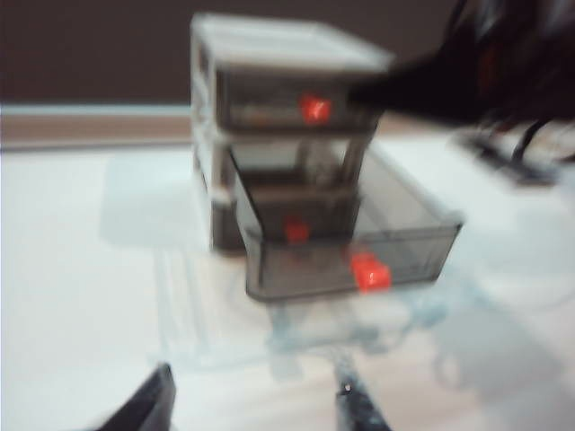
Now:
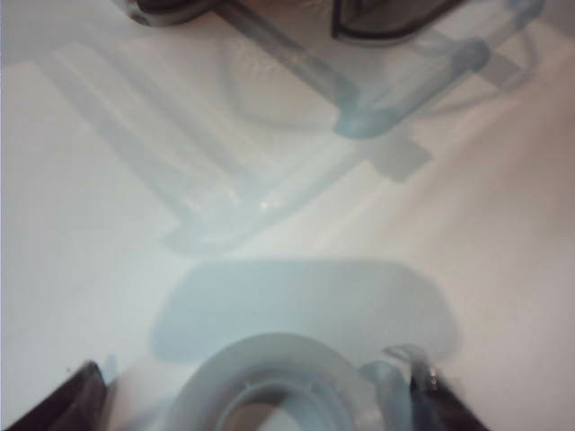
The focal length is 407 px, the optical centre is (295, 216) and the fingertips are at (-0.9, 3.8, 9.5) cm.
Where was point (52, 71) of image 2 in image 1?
[157, 258]
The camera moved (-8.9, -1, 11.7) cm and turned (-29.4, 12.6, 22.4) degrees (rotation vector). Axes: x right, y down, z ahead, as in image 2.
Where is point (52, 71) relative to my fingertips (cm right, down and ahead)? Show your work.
Match in image 1: (157, 258)
Lens distortion: small
Without the rotation = (157, 258) rotated by (29.4, -12.6, -22.4) degrees = (25, 118)
Disparity in y = 118 - 71 = 47 px
Pixels from centre = 118 - 216 = -98 px
Depth = (focal length * move down - pixels from centre * move ahead) / disparity = (407 * (-1) - (-98) * 11.7) / 47 = (-407 - (-1146.6)) / 47 = 739.6 / 47 = 15.7 cm
Right of the camera = (x - centre x) * depth / focal length = (52 - 295) * 15.7 / 407 = -9.4 cm
Down from the camera = (y - centre y) * depth / focal length = (71 - 216) * 15.7 / 407 = -5.6 cm
From the fingertips = (right, down, depth) - fingertips = (-9.4, -5.6, 15.7) - (-0.9, 3.8, 9.5) = (-8.5, -9.4, 6.2) cm
Between the fingers? no
